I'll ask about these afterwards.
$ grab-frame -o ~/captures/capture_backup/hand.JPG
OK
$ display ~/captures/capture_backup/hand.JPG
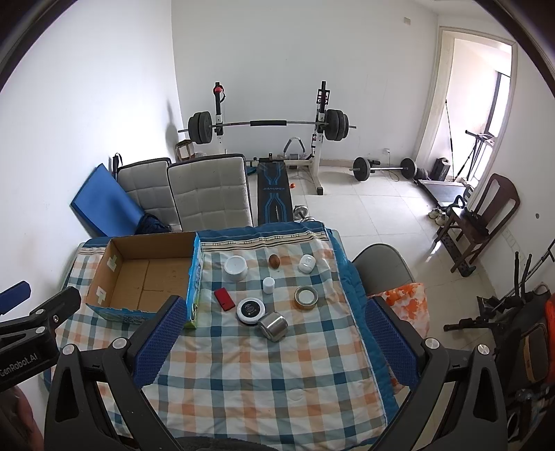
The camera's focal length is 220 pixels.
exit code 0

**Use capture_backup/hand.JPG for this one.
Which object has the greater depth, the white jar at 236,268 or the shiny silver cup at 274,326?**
white jar

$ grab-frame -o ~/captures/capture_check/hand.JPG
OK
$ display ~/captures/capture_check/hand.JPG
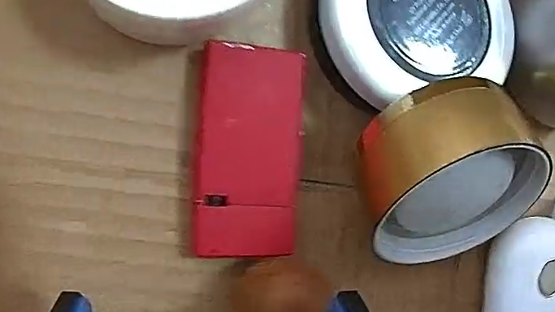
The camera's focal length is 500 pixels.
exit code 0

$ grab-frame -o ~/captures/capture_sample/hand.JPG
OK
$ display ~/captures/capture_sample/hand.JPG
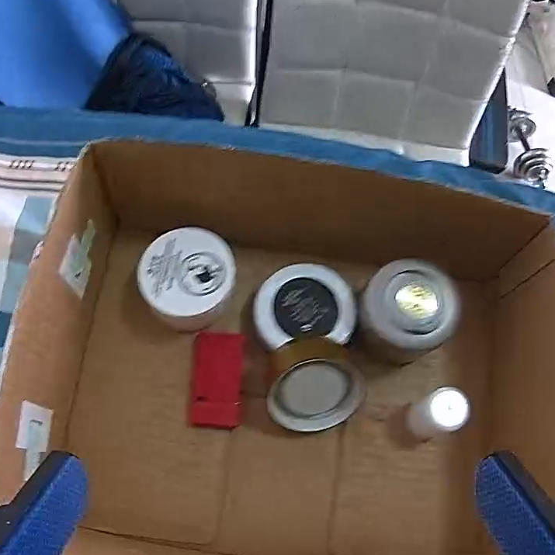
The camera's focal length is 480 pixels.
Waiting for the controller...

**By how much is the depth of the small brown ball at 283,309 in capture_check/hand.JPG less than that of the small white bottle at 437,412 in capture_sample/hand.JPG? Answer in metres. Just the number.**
0.163

